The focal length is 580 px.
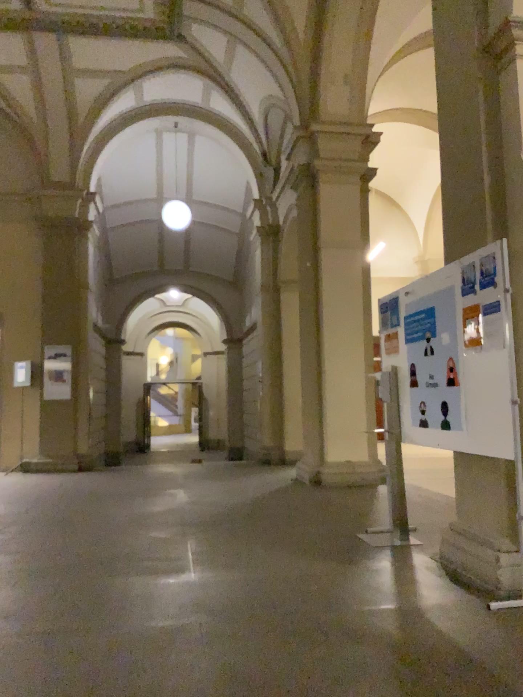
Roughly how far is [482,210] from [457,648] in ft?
7.86

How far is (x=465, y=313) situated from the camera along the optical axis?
140 inches

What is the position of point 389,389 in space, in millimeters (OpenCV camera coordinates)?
(1081, 406, 4871)

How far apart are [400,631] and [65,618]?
1651 millimetres

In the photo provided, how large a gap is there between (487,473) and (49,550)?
3.09 meters

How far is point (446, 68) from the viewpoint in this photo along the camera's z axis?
156 inches

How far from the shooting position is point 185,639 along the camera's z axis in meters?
2.65

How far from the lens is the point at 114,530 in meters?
4.78

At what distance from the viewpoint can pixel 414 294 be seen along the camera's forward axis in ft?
14.1

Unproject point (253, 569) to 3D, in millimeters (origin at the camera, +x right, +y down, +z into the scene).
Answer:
(-45, 1453, 3705)

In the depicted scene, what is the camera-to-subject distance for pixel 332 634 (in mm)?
2674

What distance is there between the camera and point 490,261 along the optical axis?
3395mm

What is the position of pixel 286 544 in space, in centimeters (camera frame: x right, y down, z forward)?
(19, 151, 430)

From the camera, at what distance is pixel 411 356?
4348 mm

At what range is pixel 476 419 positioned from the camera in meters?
3.54

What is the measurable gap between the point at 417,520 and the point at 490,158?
2.97 meters

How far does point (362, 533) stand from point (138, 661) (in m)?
2.54
